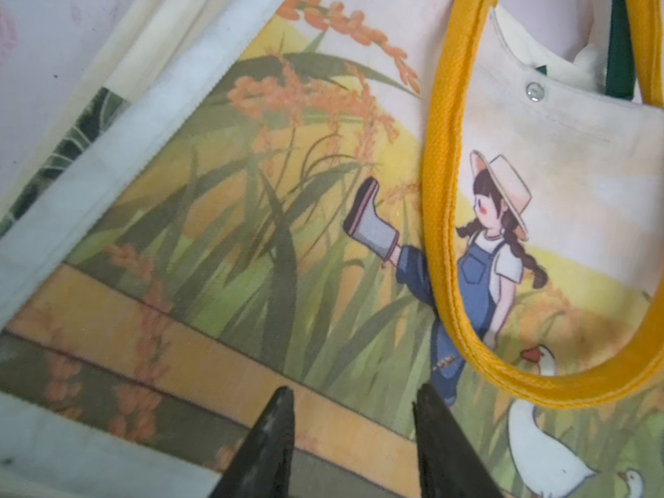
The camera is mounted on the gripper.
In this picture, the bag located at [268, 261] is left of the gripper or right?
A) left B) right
A) left
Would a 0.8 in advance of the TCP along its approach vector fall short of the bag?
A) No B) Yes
B) Yes
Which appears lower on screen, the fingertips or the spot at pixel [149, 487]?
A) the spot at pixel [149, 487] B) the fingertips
A) the spot at pixel [149, 487]
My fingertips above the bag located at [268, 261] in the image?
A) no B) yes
A) no
